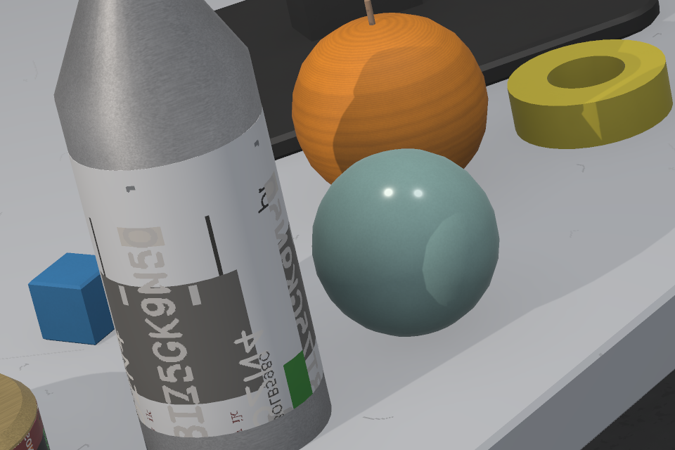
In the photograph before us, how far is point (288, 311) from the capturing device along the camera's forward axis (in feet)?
3.223

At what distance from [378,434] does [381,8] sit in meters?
0.366

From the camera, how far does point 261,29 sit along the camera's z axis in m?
1.339

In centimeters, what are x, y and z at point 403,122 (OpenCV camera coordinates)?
(2.5, -3.9, 112.1)

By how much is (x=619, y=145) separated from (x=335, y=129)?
12.0cm

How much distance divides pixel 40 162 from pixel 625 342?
34.5cm

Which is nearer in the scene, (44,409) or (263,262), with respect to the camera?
(263,262)

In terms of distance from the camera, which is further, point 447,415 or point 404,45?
point 404,45

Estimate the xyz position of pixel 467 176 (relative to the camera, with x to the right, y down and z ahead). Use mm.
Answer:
(46, -17, 1037)

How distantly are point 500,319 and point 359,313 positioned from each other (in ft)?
0.178

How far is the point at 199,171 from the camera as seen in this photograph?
0.946m

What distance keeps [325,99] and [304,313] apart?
157 millimetres

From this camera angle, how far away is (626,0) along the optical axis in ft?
4.201

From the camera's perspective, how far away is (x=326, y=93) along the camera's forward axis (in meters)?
1.129

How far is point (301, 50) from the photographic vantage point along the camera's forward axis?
1306mm

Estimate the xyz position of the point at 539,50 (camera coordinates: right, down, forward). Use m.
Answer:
(0.086, -0.074, 1.253)

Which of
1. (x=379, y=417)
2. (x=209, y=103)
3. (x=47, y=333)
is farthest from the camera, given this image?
(x=47, y=333)

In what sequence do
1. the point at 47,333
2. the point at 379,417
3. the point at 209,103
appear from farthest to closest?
the point at 47,333 > the point at 379,417 > the point at 209,103

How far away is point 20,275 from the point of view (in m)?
1.172

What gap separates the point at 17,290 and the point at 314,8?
22.4 centimetres

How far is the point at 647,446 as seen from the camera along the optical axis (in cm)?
263.2

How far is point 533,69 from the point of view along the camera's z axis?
1.207 m
